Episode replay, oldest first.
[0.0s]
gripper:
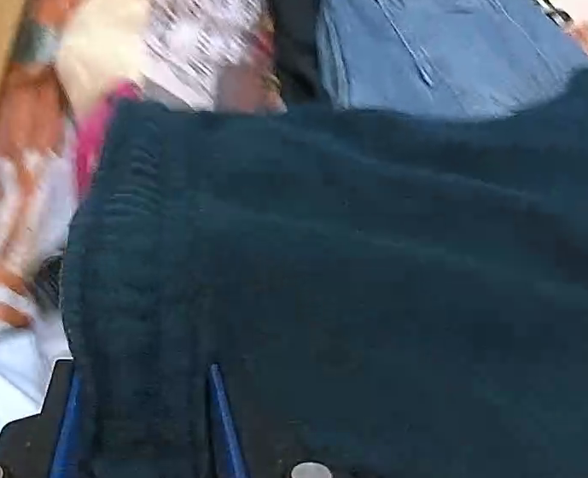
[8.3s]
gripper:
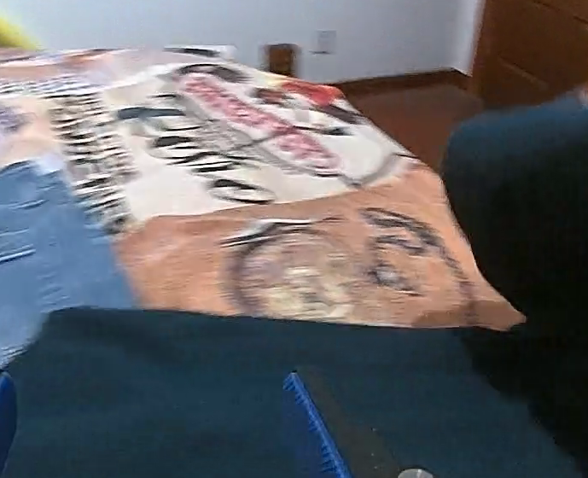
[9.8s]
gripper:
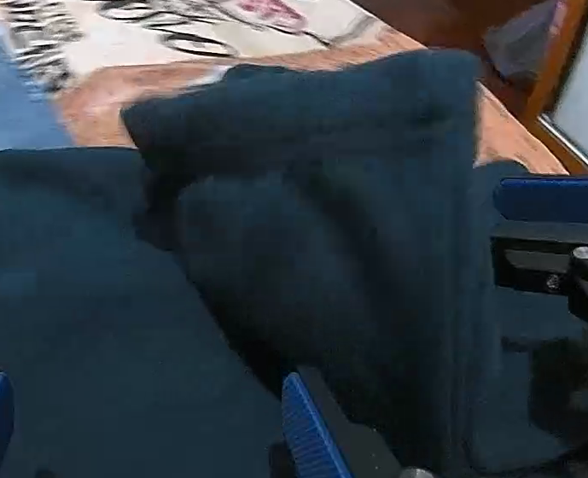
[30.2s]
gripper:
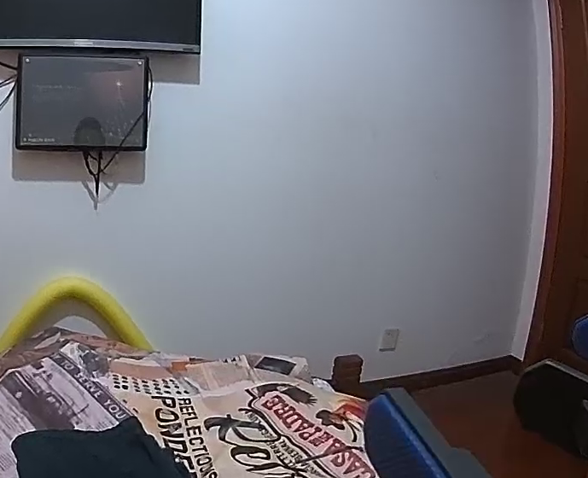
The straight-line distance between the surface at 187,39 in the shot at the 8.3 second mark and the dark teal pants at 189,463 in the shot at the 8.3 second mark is 160.9 cm.
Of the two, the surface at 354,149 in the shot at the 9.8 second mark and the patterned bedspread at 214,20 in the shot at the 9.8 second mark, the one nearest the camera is the surface at 354,149 in the shot at the 9.8 second mark.
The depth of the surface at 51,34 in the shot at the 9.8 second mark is 48.4 cm.
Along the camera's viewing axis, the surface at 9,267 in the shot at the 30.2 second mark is 147.4 cm out.
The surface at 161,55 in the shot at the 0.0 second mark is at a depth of 32.5 cm.
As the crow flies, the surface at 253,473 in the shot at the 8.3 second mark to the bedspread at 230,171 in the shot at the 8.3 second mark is 36.4 cm.
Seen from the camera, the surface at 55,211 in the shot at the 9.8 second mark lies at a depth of 22.8 cm.
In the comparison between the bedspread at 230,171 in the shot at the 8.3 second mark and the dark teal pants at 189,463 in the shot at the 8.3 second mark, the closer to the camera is the dark teal pants.
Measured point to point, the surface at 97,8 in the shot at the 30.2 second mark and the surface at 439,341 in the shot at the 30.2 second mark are 193.3 cm apart.
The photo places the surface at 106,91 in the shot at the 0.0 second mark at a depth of 32.4 cm.
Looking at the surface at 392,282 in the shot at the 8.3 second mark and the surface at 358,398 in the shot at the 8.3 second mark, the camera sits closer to the surface at 358,398 in the shot at the 8.3 second mark.
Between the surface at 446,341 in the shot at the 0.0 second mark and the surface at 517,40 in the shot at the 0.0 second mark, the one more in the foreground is the surface at 446,341 in the shot at the 0.0 second mark.
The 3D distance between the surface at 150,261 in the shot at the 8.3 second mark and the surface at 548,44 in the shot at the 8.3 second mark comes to 212.6 cm.
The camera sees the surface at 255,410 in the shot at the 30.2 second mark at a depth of 85.7 cm.
